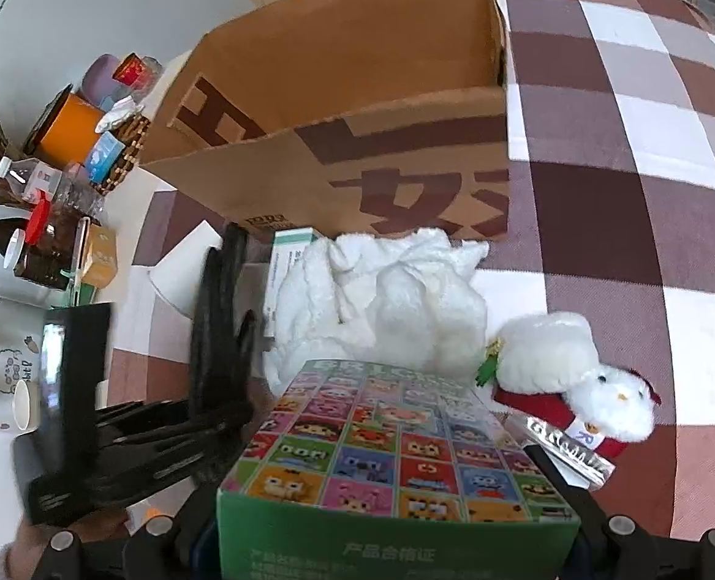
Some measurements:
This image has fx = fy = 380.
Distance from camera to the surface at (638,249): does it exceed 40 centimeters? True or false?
False.

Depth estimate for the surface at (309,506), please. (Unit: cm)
Maybe 6.4 centimeters.

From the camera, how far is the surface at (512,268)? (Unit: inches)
Approximately 10.1 inches.

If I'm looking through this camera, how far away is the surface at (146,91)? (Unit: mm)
532 millimeters or so.

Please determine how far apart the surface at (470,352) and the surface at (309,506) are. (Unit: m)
Roughly 0.187 meters.

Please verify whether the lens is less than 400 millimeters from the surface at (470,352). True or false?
True.

